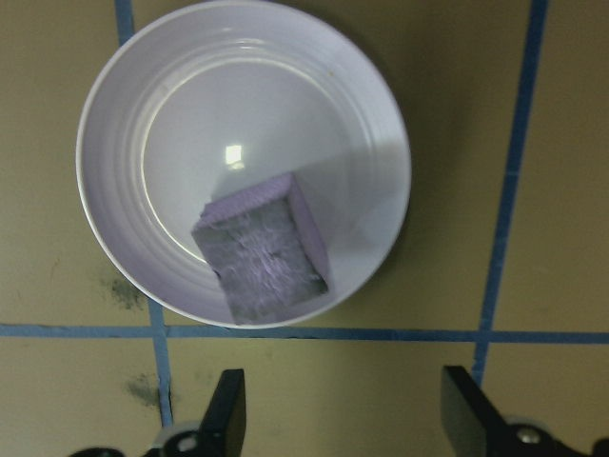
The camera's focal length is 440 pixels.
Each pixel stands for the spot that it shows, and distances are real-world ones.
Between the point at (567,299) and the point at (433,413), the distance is five inches.
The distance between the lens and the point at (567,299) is twelve inches.
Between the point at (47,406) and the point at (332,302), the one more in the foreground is the point at (332,302).
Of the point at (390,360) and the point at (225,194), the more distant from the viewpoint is the point at (390,360).
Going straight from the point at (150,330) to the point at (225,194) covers five inches.
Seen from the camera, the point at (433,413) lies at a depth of fourteen inches.
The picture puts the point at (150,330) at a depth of thirteen inches.
